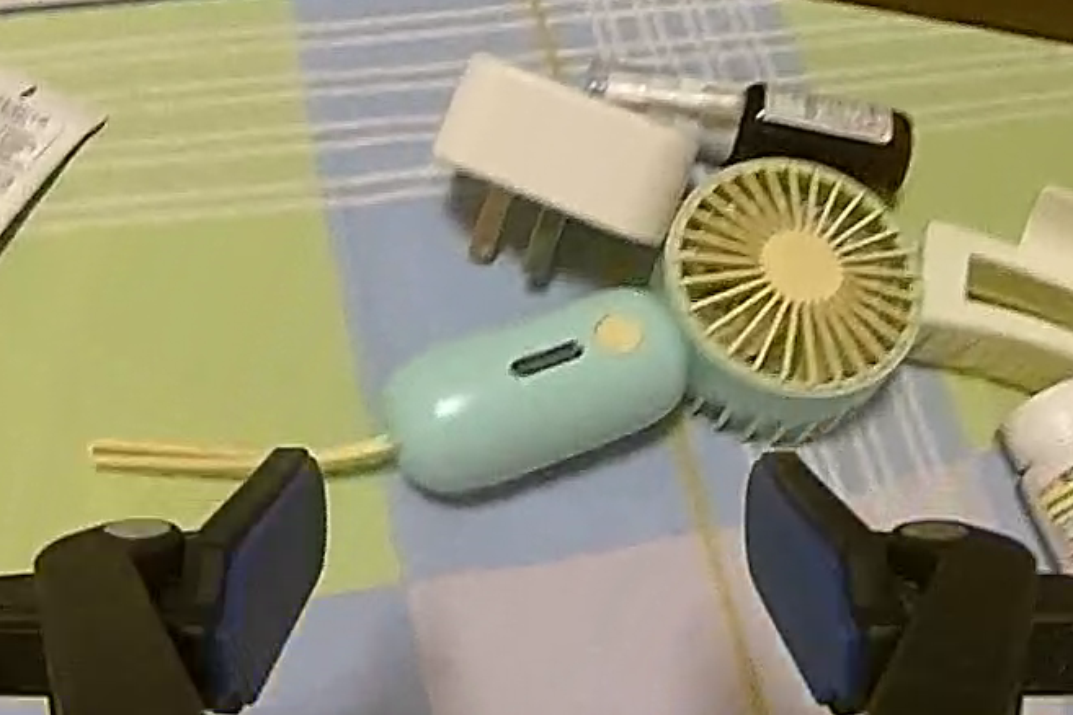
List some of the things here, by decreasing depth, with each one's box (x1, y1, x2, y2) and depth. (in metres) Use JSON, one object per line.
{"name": "small black bottle", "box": [590, 70, 913, 196], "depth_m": 0.316}
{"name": "white power adapter", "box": [433, 54, 694, 284], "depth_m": 0.273}

